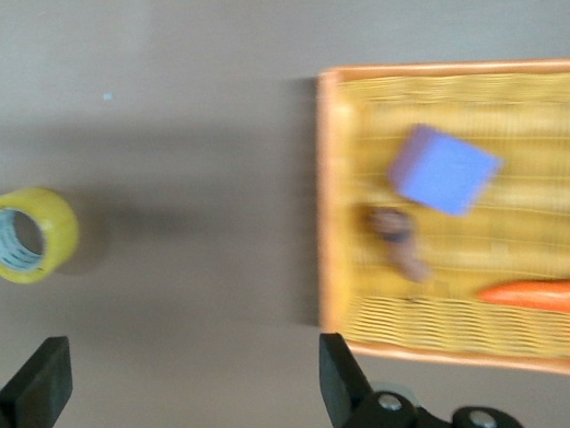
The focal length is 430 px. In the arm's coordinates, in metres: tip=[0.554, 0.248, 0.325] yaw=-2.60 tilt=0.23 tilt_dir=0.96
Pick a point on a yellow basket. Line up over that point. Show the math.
Yellow basket: at (510, 107)
Going straight down, the gripper lands at: (273, 180)
Offset right in the image: about 0.230 m
Offset up in the image: about 0.079 m
Image right, in the arm's axes = (cos(yaw), sin(yaw)) = (cos(-2.60), sin(-2.60)) = (-0.857, -0.516)
Image up, in the arm's axes = (-sin(yaw), cos(yaw)) = (0.516, -0.857)
Move = offset right * image right + offset up * image up = 0.230 * (-0.857, -0.516) + 0.079 * (0.516, -0.857) = (-0.156, -0.186) m
Goal = tip + move = (0.554, 0.248) + (-0.156, -0.186) = (0.398, 0.062) m
Distance to move = sqrt((-0.156)^2 + (-0.186)^2) = 0.243 m
Already lined up (within 0.02 m)? 0.243 >= 0.02, so no
